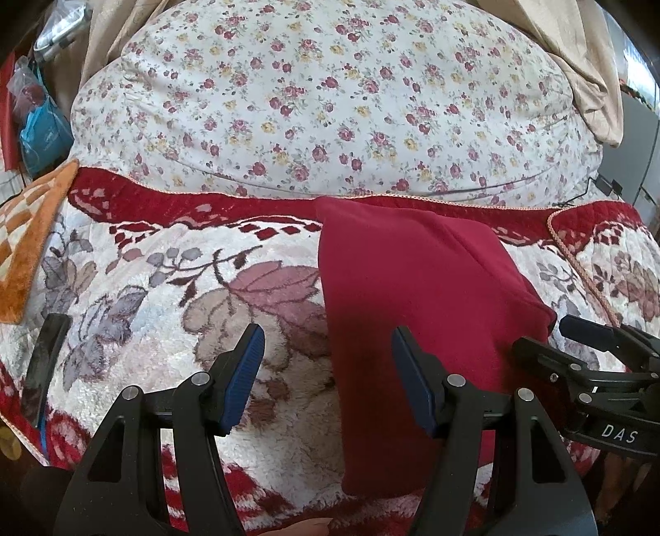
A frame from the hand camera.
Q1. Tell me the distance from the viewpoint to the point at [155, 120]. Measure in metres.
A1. About 0.379 metres

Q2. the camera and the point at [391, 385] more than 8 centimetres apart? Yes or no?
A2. Yes

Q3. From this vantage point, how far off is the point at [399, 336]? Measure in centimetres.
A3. About 10.6 centimetres

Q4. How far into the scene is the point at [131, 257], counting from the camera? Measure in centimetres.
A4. About 28.6 centimetres

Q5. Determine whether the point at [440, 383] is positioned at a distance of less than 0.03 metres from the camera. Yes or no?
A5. No

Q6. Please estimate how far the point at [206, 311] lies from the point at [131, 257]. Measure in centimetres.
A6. About 19.1 centimetres

